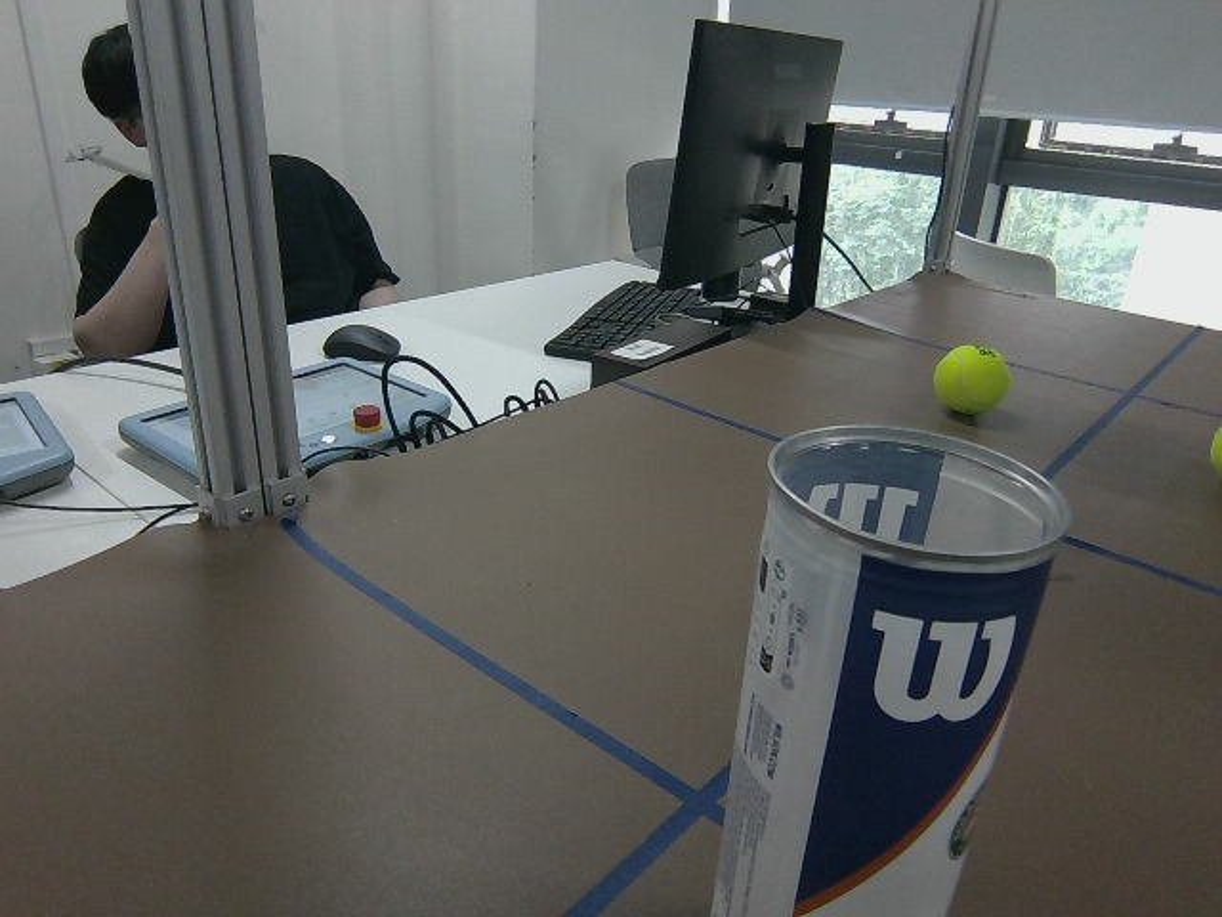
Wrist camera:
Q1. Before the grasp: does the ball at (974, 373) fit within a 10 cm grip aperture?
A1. yes

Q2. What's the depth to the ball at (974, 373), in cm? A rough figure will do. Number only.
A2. 84

